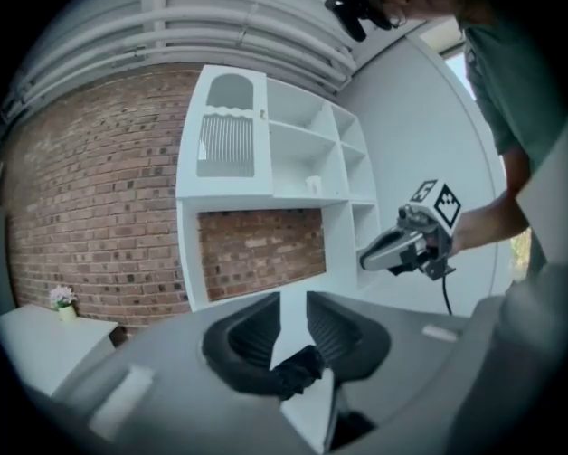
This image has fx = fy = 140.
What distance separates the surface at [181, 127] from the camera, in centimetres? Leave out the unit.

57.0

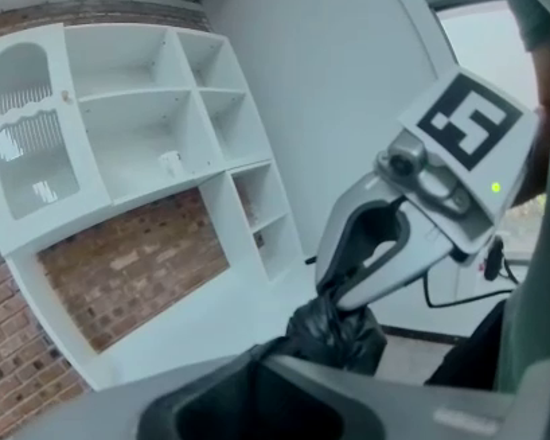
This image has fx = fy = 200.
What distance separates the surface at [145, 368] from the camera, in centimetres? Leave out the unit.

47.9

